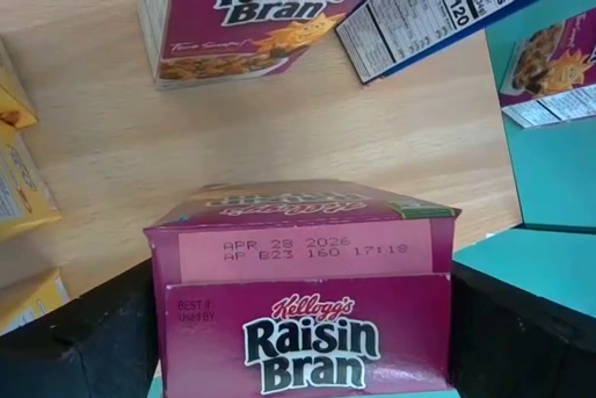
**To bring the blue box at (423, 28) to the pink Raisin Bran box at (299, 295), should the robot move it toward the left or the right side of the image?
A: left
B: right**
A

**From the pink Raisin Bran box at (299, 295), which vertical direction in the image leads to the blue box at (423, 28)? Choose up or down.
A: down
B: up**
B

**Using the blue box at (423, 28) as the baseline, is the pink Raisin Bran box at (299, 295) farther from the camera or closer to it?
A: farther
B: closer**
B

